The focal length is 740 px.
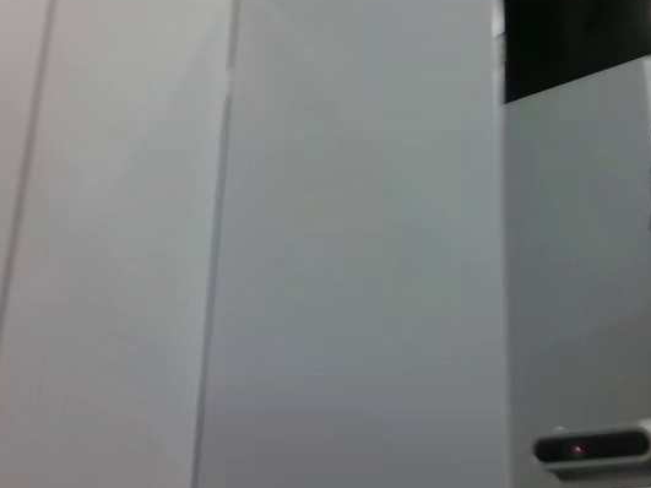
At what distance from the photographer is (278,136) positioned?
1.045 m

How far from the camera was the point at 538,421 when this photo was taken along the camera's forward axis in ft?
4.541

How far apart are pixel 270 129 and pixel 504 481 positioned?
54.7 cm

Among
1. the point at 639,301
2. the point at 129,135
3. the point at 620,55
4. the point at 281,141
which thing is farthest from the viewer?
the point at 620,55

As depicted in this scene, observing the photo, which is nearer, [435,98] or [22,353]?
[22,353]

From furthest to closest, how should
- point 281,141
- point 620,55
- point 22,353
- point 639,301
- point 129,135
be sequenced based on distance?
point 620,55 > point 639,301 > point 281,141 > point 129,135 > point 22,353

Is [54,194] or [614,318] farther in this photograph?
[614,318]

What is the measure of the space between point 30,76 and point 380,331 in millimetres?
501

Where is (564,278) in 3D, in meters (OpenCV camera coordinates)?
(0.449, 0.066, 1.433)

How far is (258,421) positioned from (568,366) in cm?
68.6

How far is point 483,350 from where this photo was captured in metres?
0.906

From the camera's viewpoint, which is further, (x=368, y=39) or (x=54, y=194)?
(x=368, y=39)

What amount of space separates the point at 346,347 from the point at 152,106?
37.9 centimetres

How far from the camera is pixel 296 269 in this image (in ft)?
3.232

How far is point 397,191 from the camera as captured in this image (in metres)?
0.983

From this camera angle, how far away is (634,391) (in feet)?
4.292

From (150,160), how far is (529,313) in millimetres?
865

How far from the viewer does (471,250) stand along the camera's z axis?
37.11 inches

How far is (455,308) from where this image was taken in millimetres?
927

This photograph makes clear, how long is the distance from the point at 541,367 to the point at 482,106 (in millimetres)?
619

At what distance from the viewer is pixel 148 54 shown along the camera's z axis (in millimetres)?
870

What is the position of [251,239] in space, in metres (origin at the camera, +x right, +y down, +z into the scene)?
(-0.100, -0.006, 1.009)

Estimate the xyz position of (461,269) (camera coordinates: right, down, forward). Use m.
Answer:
(0.169, 0.031, 0.939)
